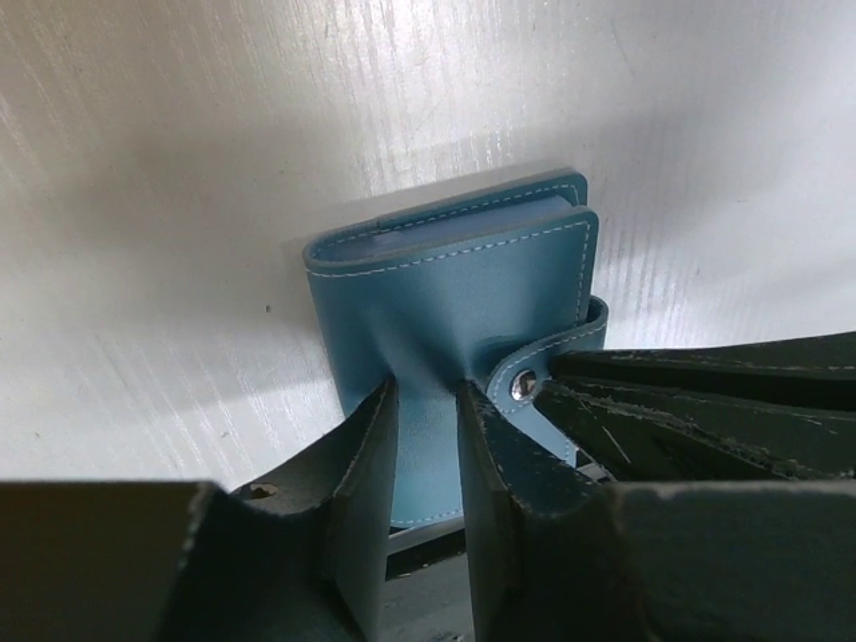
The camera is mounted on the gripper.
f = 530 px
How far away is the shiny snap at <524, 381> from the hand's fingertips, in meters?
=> 0.030 meters.
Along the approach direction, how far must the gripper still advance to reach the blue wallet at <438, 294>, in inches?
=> 0.4 inches.
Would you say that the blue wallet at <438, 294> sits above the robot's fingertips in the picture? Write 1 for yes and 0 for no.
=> 1.
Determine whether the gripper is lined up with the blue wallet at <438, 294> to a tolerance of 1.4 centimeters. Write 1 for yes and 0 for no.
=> 0
